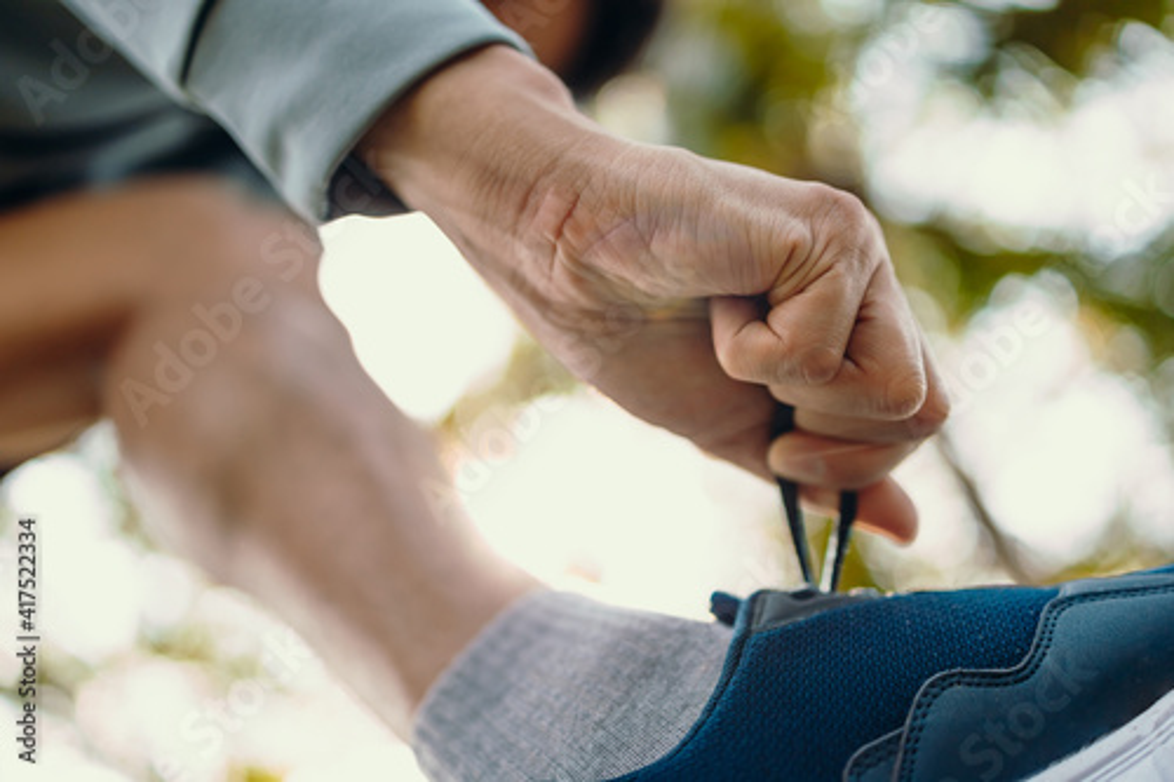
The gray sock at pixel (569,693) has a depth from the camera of 12.9 inches.
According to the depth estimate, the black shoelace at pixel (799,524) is 14.6 inches from the camera.
